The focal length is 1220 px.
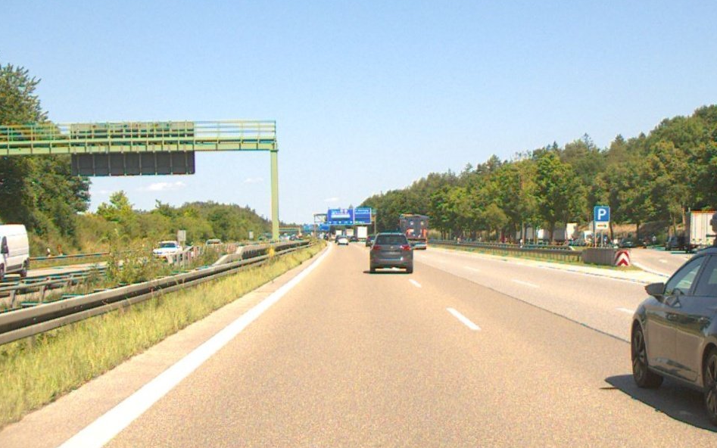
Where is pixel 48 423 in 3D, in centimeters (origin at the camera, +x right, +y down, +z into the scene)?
(-264, 162, 1045)

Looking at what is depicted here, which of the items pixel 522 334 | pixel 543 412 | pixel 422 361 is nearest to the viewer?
pixel 543 412

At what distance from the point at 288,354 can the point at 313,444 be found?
741 cm

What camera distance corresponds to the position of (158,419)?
1068 cm

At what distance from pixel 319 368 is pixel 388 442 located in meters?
5.47

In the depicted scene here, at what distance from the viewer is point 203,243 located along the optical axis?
48.3 meters

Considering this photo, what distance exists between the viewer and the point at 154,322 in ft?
60.0

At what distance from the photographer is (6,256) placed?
5893cm

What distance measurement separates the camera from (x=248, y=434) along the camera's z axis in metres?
9.92

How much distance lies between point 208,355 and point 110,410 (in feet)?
17.4

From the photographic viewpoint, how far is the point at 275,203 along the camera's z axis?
3122 inches

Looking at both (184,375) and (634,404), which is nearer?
(634,404)

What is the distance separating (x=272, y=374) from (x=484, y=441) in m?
5.12

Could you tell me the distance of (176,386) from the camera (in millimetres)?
13114

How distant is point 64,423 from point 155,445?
1419 millimetres

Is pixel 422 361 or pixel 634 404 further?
pixel 422 361

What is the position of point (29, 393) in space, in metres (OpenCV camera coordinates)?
(-2.91, 1.43, 10.86)

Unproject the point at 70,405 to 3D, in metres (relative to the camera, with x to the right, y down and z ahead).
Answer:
(-2.71, 1.63, 11.53)

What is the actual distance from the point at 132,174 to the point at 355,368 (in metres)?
67.0

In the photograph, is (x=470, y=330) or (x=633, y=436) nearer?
(x=633, y=436)

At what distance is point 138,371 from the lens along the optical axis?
14544 mm

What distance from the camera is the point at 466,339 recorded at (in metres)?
19.3

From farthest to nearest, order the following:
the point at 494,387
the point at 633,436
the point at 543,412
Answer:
1. the point at 494,387
2. the point at 543,412
3. the point at 633,436
